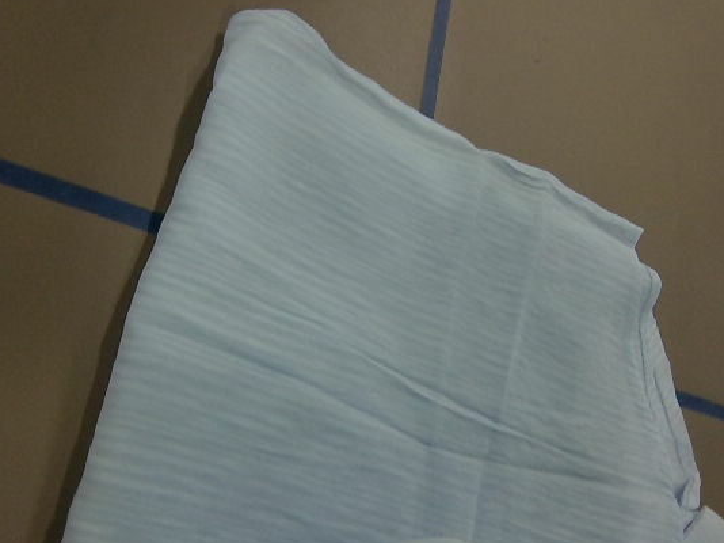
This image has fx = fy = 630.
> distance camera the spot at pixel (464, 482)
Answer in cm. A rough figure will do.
32 cm
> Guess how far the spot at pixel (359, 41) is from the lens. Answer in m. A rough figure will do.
0.35 m
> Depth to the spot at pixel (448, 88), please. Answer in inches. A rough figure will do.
15 in
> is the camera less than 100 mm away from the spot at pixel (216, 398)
nope
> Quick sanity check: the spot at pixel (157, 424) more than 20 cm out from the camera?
yep
